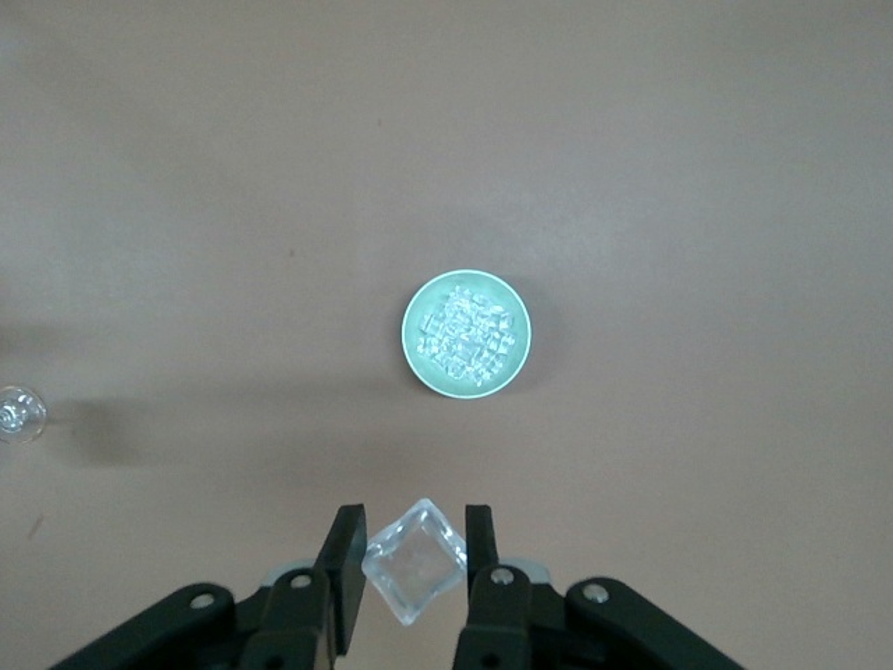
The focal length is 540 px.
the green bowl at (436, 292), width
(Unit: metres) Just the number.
0.137
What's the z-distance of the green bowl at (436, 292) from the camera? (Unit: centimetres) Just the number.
59.2
